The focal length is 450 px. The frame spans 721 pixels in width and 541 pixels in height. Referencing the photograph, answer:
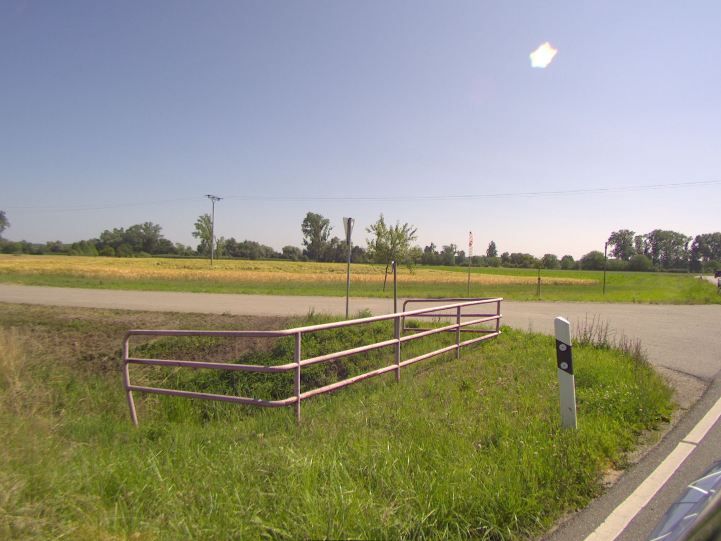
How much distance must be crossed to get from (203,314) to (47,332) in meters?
4.65

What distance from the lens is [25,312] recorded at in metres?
14.8

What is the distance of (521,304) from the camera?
57.4 feet

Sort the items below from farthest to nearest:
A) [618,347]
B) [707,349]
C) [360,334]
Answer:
1. [360,334]
2. [707,349]
3. [618,347]

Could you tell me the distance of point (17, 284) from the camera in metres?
23.2

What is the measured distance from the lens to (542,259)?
2864 cm

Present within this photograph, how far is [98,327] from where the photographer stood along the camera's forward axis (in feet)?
43.6

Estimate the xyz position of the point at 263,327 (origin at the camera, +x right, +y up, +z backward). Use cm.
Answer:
(-274, -154, -1261)

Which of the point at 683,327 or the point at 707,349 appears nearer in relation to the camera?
the point at 707,349

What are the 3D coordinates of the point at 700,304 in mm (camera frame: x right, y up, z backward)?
(13823, -1350, -18789)

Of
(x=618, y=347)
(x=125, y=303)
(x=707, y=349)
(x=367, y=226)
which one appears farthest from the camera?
(x=367, y=226)

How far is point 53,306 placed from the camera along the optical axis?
1521 centimetres

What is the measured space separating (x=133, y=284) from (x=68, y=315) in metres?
12.3

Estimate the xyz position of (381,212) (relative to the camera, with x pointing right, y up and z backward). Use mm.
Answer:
(1198, 3229, -25767)

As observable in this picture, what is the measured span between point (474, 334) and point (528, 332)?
113 cm

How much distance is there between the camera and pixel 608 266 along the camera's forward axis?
34.9 meters

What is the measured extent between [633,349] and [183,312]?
12.1 m

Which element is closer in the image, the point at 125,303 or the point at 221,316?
the point at 221,316

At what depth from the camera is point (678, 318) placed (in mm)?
14042

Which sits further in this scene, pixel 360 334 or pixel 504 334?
pixel 360 334

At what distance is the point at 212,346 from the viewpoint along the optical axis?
11.8 meters

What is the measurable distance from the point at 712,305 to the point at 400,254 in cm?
1385

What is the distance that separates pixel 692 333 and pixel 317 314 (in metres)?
9.19
